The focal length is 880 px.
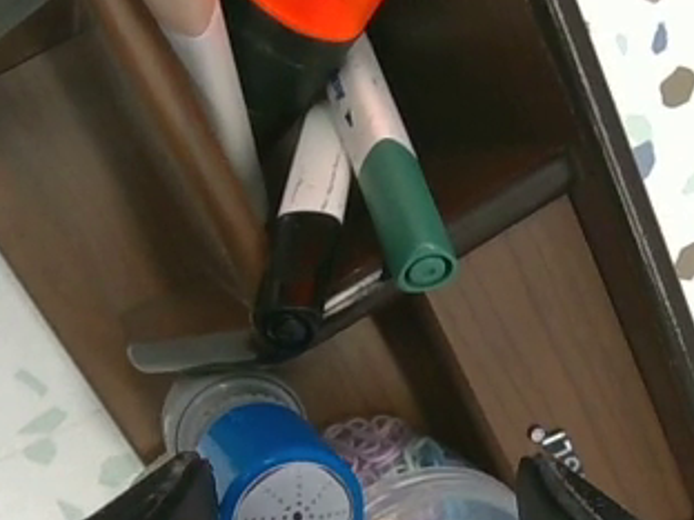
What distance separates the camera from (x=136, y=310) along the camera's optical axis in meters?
0.24

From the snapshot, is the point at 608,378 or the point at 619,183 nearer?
the point at 619,183

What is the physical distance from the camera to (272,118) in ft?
0.65

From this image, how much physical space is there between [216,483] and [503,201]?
0.08m

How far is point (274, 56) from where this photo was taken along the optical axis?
0.18m

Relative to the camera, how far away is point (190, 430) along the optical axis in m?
0.18

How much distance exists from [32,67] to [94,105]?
17 mm

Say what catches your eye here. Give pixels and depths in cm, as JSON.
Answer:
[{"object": "blue-capped grey stick", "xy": [288, 510], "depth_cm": 15.3}, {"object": "brown wooden organizer", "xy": [532, 327], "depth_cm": 18.9}]

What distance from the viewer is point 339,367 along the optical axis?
0.22 meters

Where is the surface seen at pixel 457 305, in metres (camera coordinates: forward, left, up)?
(0.183, -0.023, -0.010)

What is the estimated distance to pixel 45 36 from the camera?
0.653ft

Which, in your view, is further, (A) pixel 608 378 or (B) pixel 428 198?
(A) pixel 608 378

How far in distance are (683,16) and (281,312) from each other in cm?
26.9

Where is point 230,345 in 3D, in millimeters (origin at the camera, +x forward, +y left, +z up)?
(175, 23, -17)

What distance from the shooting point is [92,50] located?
0.16 m

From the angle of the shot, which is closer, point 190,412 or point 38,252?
point 190,412

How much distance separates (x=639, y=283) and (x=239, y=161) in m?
0.09

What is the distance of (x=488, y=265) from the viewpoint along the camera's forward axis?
18.3 centimetres
